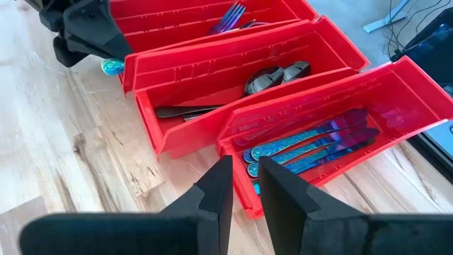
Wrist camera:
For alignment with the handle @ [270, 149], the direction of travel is right.
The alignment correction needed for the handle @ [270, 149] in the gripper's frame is 2.0in to the right and 3.5in down.
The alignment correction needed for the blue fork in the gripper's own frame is 0.2in to the left and 3.5in up.
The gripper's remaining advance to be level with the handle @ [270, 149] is 7.8in.
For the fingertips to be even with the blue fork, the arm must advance 11.9in.
